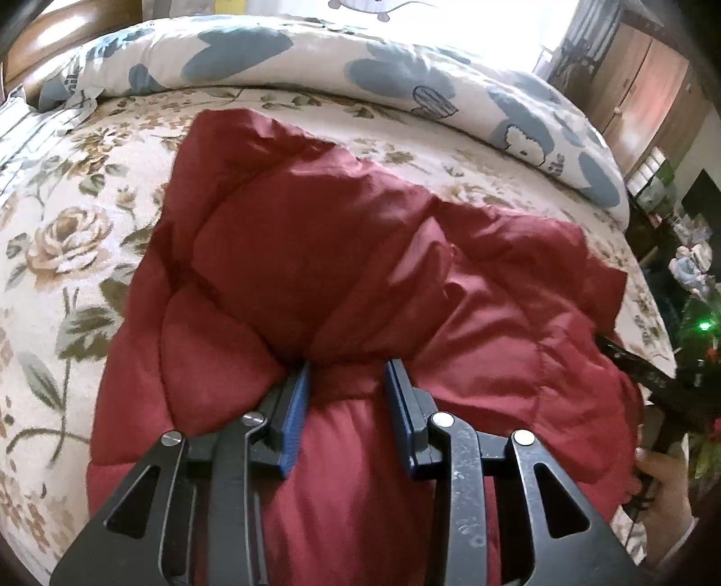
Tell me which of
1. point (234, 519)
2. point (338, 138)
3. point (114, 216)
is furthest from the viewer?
point (338, 138)

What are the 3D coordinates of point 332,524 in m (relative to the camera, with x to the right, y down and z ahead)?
(-0.004, 0.071, 0.064)

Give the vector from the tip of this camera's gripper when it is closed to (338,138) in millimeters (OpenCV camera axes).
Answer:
(-12, -267, 235)

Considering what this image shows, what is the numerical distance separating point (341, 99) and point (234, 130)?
490 mm

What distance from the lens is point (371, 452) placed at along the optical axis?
84 millimetres

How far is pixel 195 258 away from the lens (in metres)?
0.103

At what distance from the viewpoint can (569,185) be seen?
58.8cm

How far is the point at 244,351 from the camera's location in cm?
9.7

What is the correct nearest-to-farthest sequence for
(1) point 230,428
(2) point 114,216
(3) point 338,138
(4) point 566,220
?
(1) point 230,428 < (2) point 114,216 < (3) point 338,138 < (4) point 566,220

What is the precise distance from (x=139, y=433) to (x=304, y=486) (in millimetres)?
63

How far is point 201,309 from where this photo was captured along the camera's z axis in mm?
102

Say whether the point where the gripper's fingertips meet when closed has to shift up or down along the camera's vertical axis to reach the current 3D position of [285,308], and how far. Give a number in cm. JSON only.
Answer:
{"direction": "up", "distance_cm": 3.0}

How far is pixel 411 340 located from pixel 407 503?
0.066 m

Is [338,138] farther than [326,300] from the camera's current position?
Yes

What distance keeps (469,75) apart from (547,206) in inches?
14.08

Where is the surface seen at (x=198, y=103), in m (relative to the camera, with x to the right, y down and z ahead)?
(-0.271, -0.350, 0.364)

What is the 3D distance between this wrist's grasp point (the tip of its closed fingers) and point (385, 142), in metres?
0.384

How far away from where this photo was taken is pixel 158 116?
32.4cm

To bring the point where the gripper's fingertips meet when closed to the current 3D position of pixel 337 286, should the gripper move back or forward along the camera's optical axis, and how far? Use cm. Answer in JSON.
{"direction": "back", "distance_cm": 2.5}

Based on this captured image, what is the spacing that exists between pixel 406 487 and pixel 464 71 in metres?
0.750

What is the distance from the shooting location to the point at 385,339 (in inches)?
4.35

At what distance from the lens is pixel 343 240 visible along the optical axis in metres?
0.103

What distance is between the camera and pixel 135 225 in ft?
0.686

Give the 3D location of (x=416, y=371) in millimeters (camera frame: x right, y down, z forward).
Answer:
(29, 32, 111)

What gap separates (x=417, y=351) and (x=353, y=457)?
5.3 centimetres

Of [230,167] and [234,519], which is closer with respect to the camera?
[234,519]

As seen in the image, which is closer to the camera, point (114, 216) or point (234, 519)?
point (234, 519)
